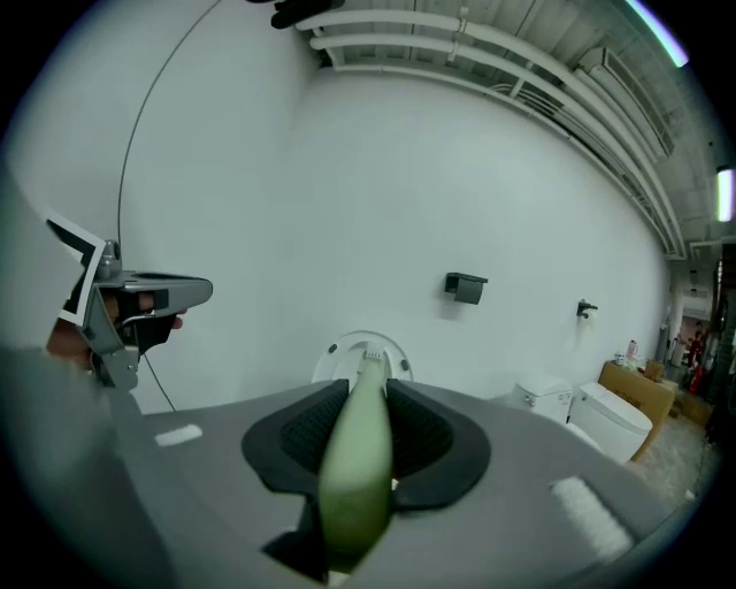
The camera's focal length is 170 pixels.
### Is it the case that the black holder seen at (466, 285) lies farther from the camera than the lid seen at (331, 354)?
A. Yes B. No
A.

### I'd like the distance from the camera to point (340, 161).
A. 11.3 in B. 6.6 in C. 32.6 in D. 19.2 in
C.

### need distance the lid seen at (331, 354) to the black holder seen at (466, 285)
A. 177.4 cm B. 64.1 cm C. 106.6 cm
B.

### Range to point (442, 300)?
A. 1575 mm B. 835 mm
B.

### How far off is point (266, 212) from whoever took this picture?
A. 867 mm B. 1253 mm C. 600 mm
A.

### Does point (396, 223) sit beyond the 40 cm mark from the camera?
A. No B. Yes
B.

